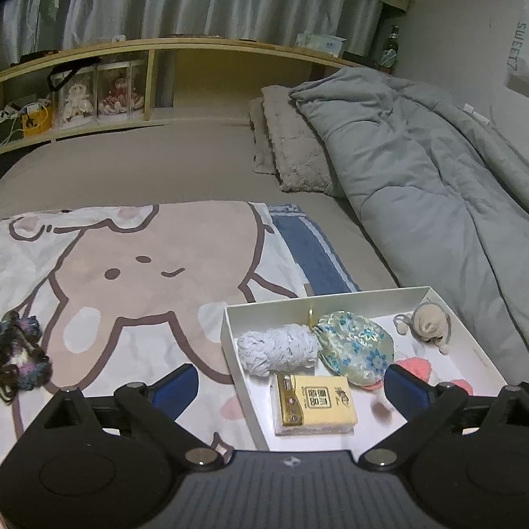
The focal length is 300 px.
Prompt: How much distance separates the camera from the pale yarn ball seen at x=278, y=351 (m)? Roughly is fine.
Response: 0.28

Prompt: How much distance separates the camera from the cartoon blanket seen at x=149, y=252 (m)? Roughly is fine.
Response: 0.40

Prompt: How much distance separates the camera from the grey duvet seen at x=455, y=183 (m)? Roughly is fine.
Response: 0.53

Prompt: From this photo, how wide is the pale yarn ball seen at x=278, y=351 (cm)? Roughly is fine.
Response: 4

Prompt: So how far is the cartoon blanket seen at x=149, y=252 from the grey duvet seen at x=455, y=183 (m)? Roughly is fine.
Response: 0.58

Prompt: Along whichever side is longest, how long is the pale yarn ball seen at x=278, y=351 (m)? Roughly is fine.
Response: 0.08

